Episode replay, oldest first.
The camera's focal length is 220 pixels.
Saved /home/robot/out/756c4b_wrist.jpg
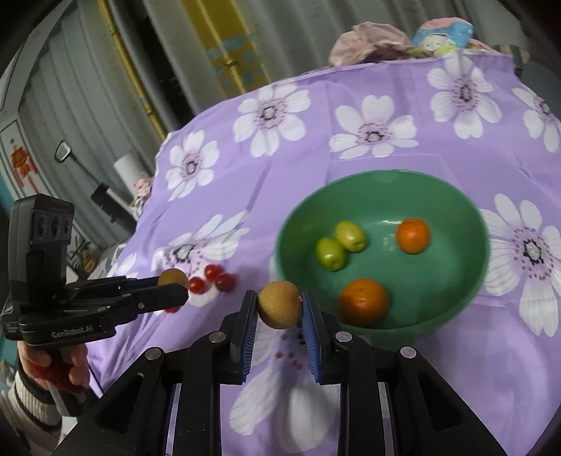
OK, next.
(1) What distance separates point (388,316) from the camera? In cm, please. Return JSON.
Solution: {"value_cm": 18.7}
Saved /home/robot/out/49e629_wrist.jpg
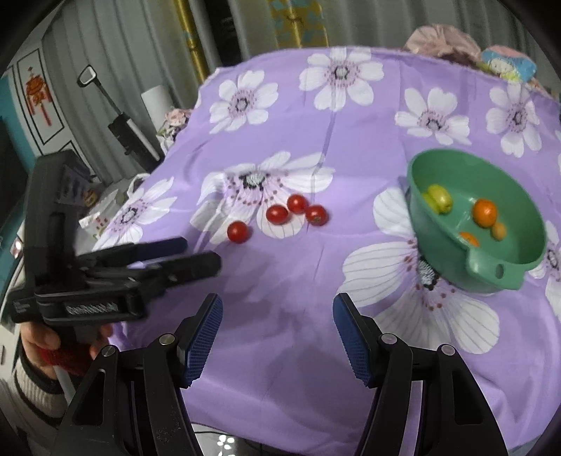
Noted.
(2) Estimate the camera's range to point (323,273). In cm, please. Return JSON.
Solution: {"value_cm": 22.8}
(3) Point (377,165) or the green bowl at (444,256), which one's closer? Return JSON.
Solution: {"value": "green bowl at (444,256)"}
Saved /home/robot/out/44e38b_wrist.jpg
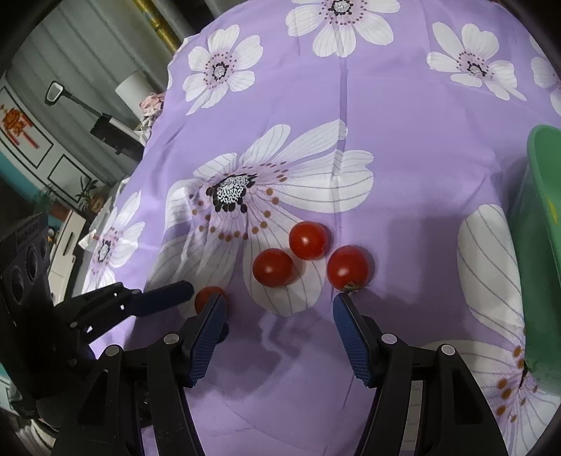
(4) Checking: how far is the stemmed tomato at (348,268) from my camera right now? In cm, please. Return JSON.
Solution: {"value_cm": 12.5}
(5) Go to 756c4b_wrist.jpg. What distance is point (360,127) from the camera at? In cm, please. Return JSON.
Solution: {"value_cm": 49.9}
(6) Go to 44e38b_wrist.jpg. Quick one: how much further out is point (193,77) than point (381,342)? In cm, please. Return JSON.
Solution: {"value_cm": 35.1}
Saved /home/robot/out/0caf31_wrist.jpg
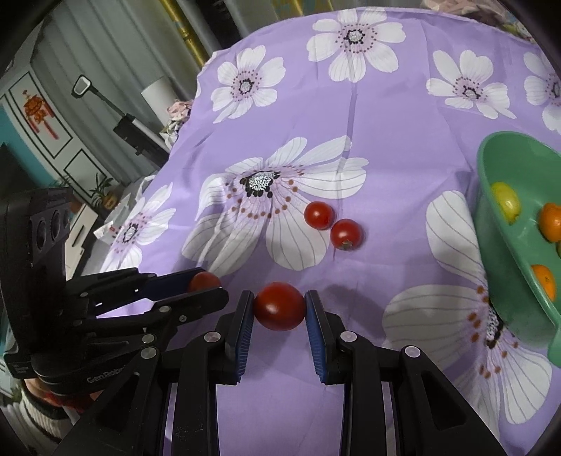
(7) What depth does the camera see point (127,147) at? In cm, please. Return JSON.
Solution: {"value_cm": 144.8}
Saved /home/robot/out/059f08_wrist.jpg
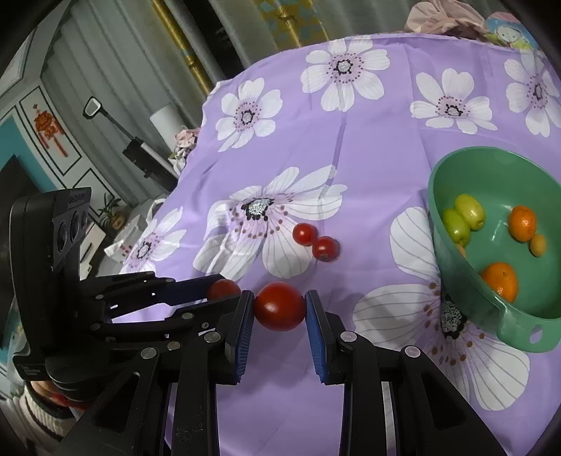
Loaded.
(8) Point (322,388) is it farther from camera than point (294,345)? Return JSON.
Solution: {"value": false}
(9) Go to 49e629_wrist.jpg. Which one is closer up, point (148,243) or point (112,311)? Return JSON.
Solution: {"value": "point (112,311)"}
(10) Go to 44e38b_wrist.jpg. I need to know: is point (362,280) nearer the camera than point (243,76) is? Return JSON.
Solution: {"value": true}
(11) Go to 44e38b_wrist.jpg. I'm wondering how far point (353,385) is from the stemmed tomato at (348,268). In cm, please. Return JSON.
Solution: {"value_cm": 7.6}
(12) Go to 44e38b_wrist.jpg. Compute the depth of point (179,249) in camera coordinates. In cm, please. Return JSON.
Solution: {"value_cm": 19.5}
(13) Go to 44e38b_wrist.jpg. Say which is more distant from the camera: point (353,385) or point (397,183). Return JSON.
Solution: {"value": "point (397,183)"}
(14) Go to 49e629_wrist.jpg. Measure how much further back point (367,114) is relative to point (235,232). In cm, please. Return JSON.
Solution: {"value_cm": 20.2}
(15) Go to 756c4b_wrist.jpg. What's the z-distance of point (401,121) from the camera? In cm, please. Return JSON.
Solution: {"value_cm": 45.1}
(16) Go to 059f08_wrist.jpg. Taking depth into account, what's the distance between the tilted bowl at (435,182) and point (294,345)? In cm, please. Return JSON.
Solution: {"value_cm": 20.3}
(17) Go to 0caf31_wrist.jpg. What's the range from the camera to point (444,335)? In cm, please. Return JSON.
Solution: {"value_cm": 10.4}
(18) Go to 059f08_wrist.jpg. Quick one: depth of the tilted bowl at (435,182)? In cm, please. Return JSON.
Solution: {"value_cm": 15.4}
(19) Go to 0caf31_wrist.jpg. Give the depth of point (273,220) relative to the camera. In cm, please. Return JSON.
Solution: {"value_cm": 24.3}
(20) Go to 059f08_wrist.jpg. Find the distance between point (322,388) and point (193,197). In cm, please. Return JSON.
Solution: {"value_cm": 45.1}
